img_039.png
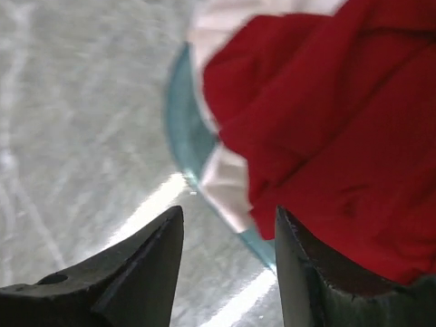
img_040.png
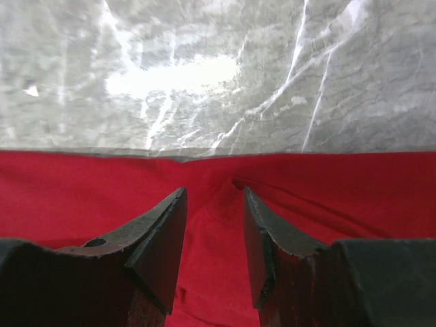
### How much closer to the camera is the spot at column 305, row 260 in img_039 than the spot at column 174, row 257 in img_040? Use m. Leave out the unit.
0.030

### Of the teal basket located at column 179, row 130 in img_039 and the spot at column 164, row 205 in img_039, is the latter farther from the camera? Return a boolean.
True

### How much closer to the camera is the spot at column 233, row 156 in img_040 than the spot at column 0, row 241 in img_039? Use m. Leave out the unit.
0.186

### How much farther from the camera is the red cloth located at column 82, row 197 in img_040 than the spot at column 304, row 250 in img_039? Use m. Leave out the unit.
0.126

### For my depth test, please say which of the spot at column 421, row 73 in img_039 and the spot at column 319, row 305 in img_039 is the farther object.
spot at column 421, row 73 in img_039

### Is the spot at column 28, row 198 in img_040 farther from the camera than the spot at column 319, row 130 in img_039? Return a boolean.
True

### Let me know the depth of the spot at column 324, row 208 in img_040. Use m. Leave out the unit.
0.175

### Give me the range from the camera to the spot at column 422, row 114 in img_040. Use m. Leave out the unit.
0.153

